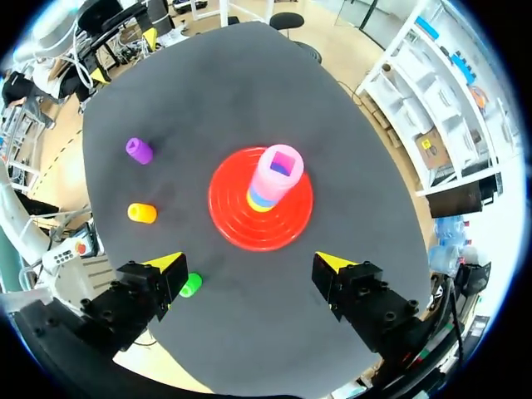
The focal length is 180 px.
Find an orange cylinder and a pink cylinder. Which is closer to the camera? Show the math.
Orange cylinder: at (139, 212), depth ≈ 22.6 cm
Pink cylinder: at (279, 168), depth ≈ 14.4 cm
Depths: 14.4 < 22.6
Closer: pink cylinder
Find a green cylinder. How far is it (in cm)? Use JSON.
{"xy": [193, 284], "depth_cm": 22.8}
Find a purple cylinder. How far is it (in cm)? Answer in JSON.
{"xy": [137, 149], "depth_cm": 24.5}
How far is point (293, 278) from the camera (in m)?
0.270
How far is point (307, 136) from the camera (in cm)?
31.5
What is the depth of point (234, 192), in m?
0.268
